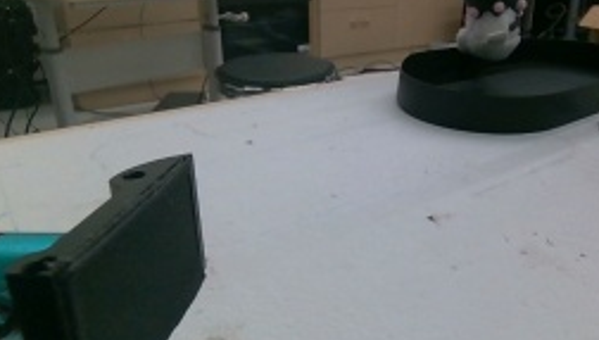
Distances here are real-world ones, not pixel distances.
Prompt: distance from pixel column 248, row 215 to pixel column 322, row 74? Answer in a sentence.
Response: The straight-line distance between pixel column 248, row 215 and pixel column 322, row 74 is 1056 mm.

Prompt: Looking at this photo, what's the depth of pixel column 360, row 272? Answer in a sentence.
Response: The camera sees pixel column 360, row 272 at a depth of 227 mm.

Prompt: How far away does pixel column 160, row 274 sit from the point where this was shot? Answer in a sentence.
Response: From the viewpoint of this photo, pixel column 160, row 274 is 84 mm away.

